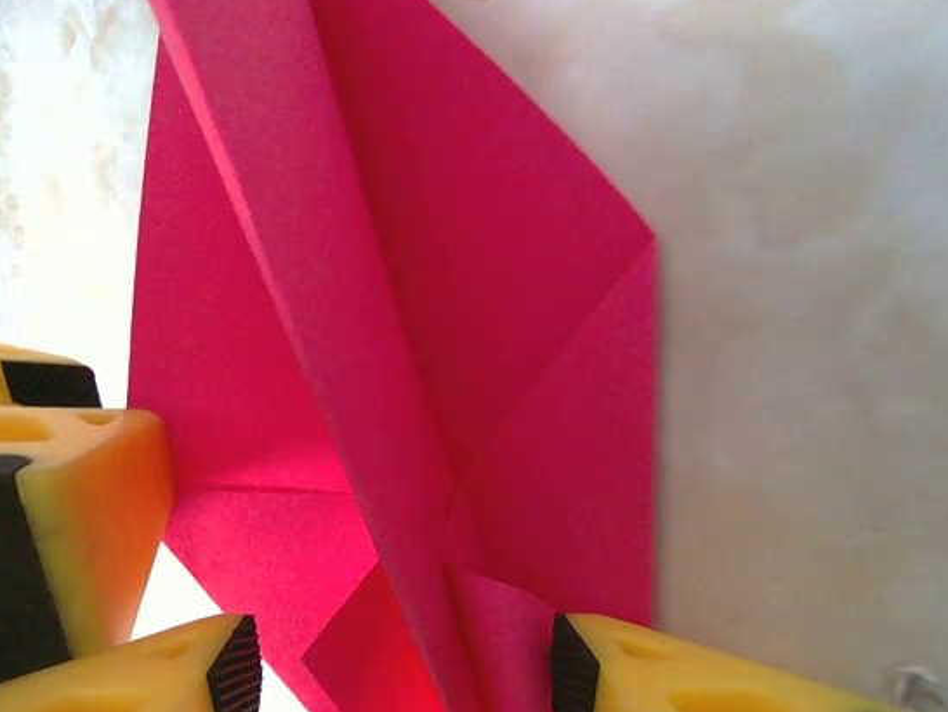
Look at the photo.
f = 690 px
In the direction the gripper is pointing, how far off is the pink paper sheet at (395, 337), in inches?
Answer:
1.1 inches ahead.
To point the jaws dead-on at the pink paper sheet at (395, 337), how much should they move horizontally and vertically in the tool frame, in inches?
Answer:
You'd move 0.1 inches left and 1.4 inches up.
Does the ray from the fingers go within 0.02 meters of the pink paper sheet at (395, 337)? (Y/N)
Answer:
N
